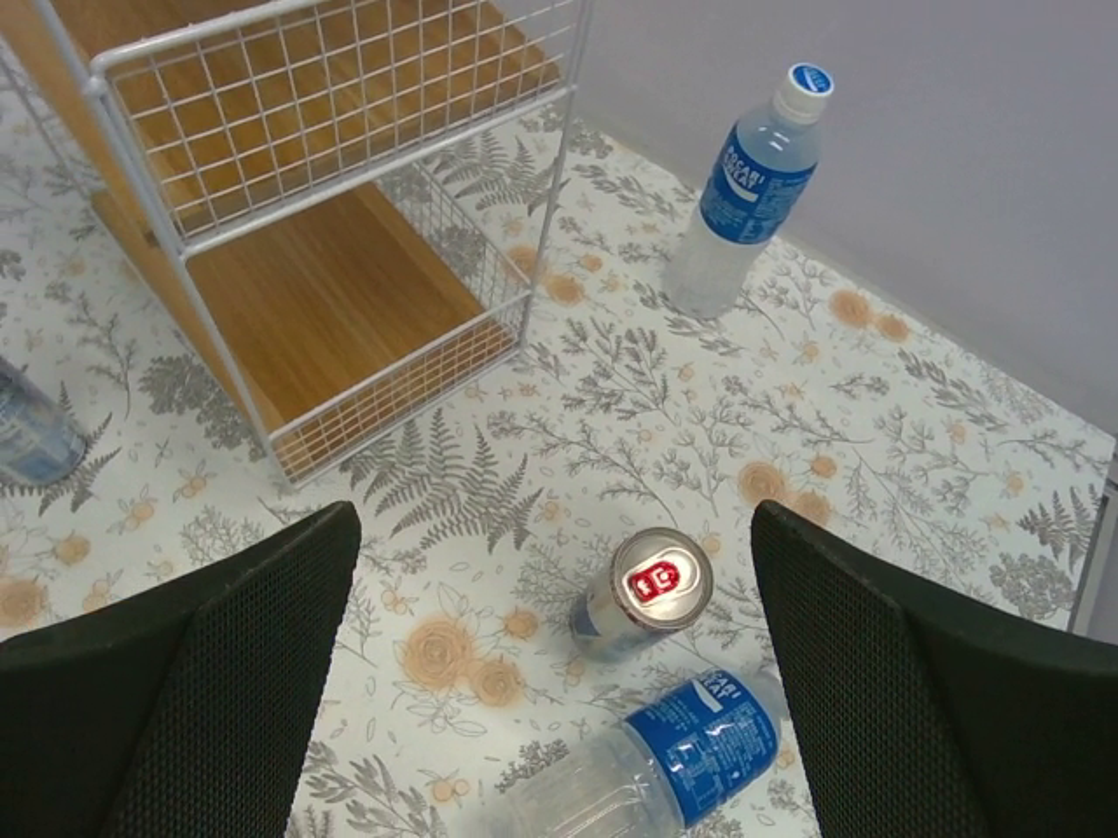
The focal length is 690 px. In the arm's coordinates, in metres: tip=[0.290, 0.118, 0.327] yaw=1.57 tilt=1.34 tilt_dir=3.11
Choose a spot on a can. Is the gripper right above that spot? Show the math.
Can: pixel (654, 589)
Where the gripper would land: (486, 683)
Error right in the picture ≈ 0.073 m
Error up in the picture ≈ 0.030 m
Picture right, in the arm's axes = (cos(yaw), sin(yaw)) = (cos(1.57), sin(1.57)) = (0.001, 1.000)
Picture up, in the arm's axes = (-sin(yaw), cos(yaw)) = (-1.000, 0.001)
Move = error right · picture right + error up · picture up = 0.073 · (0.001, 1.000) + 0.030 · (-1.000, 0.001) = (-0.030, 0.073) m
Target = tip + move = (0.290, 0.118) + (-0.030, 0.073) = (0.260, 0.191) m
Distance to move = √((-0.030)² + 0.073²) = 0.079 m
Lined up (within 0.02 m)? 0.079 ≥ 0.02, so no
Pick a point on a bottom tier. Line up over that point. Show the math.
Bottom tier: pixel (355, 309)
Where the gripper would land: (486, 683)
Error right in the picture ≈ -0.113 m
Error up in the picture ≈ 0.260 m
Picture right, in the arm's axes = (cos(yaw), sin(yaw)) = (cos(1.57), sin(1.57)) = (0.001, 1.000)
Picture up, in the arm's axes = (-sin(yaw), cos(yaw)) = (-1.000, 0.001)
Move = error right · picture right + error up · picture up = -0.113 · (0.001, 1.000) + 0.260 · (-1.000, 0.001) = (-0.260, -0.113) m
Target = tip + move = (0.290, 0.118) + (-0.260, -0.113) = (0.030, 0.005) m
Distance to move = √((-0.260)² + (-0.113)²) = 0.283 m
Lined up to begin with (within 0.02 m)? 0.283 ≥ 0.02, so no
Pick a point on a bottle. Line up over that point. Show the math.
Bottle: pixel (766, 161)
Where the gripper would land: (486, 683)
Error right in the picture ≈ 0.153 m
Error up in the picture ≈ 0.297 m
Picture right, in the arm's axes = (cos(yaw), sin(yaw)) = (cos(1.57), sin(1.57)) = (0.001, 1.000)
Picture up, in the arm's axes = (-sin(yaw), cos(yaw)) = (-1.000, 0.001)
Move = error right · picture right + error up · picture up = 0.153 · (0.001, 1.000) + 0.297 · (-1.000, 0.001) = (-0.297, 0.153) m
Target = tip + move = (0.290, 0.118) + (-0.297, 0.153) = (-0.007, 0.271) m
Distance to move = √((-0.297)² + 0.153²) = 0.334 m
Lined up to begin with (within 0.02 m)? 0.334 ≥ 0.02, so no
